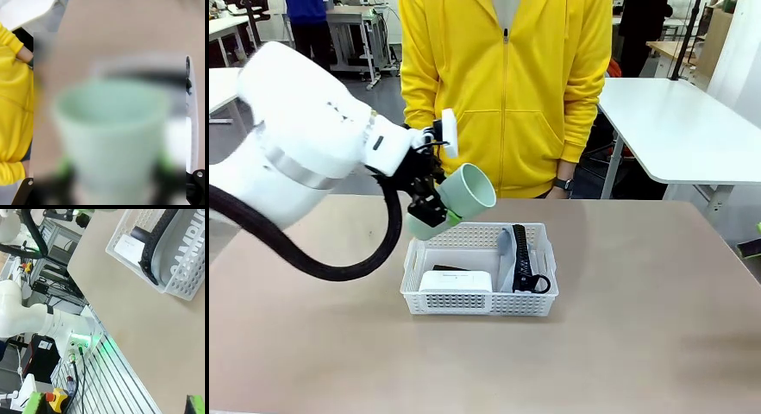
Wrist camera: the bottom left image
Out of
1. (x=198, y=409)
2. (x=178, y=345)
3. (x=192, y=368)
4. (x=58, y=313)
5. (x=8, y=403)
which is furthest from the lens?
(x=8, y=403)

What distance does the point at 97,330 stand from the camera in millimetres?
978

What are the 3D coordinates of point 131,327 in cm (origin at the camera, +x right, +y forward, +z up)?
(6.5, 59.3, -3.7)

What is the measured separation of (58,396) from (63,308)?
66.43 inches

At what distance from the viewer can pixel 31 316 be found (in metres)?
0.88

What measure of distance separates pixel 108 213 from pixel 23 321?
1.619ft

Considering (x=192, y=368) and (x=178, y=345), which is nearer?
(x=192, y=368)

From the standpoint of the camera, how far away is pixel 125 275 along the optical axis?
0.68m

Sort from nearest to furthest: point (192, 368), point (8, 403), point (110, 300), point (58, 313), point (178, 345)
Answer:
1. point (192, 368)
2. point (178, 345)
3. point (110, 300)
4. point (58, 313)
5. point (8, 403)

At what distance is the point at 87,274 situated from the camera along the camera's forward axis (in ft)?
2.96

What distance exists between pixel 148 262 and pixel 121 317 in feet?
0.73

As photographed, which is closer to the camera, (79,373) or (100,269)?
(100,269)

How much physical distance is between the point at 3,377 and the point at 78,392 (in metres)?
2.81

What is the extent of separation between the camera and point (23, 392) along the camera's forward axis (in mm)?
1126

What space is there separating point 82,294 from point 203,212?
2.30m

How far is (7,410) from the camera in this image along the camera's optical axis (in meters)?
0.60

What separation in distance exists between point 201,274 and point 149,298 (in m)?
0.15

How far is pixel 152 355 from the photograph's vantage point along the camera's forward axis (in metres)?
0.50

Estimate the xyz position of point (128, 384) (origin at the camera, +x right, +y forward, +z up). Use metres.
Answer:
(0.077, 0.742, -0.213)

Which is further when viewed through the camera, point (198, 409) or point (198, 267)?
point (198, 267)

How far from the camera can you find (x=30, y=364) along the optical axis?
219.1 centimetres

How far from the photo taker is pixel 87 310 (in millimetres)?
1109

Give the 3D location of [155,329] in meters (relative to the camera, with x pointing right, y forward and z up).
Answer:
(0.107, 0.520, -0.035)
